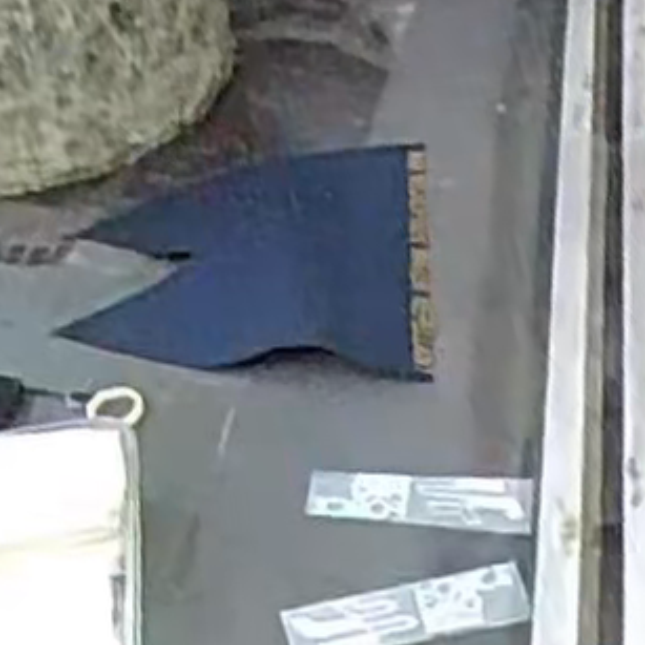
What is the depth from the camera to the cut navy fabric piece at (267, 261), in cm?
77.8
